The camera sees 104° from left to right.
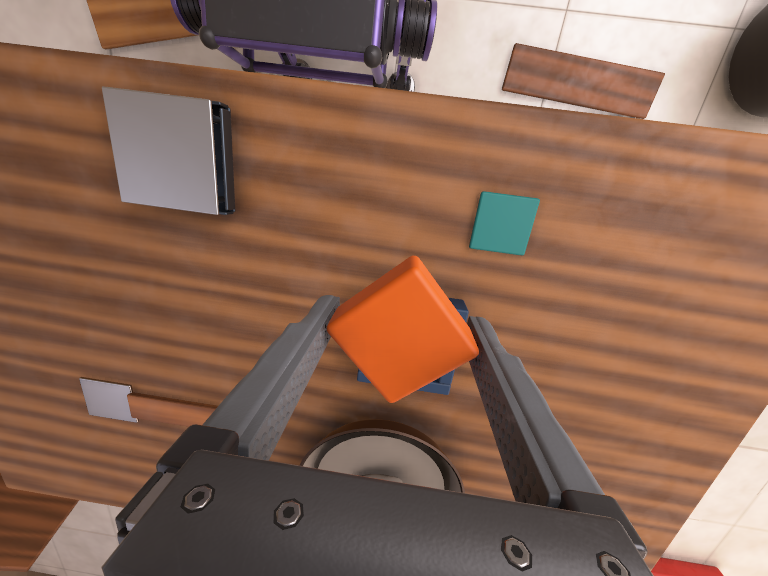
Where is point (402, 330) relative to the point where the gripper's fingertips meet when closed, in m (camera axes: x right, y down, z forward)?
(-0.002, 0.001, -0.039)

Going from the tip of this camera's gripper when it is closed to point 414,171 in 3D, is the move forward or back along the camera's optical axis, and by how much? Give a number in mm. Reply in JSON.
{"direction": "forward", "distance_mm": 192}

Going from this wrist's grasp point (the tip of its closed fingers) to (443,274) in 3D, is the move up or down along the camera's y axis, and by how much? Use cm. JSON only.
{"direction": "up", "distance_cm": 3.6}

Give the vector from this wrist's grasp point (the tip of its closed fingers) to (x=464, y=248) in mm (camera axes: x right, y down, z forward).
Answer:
(93, -68, 218)

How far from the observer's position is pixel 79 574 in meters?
2.203

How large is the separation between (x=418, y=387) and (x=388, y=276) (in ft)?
0.173

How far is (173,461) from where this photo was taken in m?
0.062

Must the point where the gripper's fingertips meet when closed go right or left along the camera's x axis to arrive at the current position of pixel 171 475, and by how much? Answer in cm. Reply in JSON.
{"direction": "left", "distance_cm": 5.3}

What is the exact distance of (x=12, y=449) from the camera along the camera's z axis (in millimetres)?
585

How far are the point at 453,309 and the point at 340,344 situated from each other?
5.3 centimetres

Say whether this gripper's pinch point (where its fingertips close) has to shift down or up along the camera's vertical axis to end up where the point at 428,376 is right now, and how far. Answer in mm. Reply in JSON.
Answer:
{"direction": "down", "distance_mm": 22}

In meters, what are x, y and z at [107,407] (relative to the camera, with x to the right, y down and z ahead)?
(-0.480, 0.208, 0.521)

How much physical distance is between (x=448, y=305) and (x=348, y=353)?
49 millimetres

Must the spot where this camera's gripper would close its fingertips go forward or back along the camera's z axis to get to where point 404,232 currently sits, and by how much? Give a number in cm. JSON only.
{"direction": "forward", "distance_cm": 21.7}

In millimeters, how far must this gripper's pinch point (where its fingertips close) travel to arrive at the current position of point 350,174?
258

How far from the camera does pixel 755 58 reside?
0.849 metres

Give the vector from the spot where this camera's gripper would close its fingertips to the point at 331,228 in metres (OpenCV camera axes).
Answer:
(-0.078, -0.095, 0.223)

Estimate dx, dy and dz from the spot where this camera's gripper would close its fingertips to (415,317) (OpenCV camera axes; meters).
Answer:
(0.003, -0.005, -0.042)

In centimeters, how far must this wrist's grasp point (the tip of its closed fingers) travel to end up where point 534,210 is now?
27.7

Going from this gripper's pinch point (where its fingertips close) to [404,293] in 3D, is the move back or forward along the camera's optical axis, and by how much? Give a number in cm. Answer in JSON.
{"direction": "back", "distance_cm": 4.5}
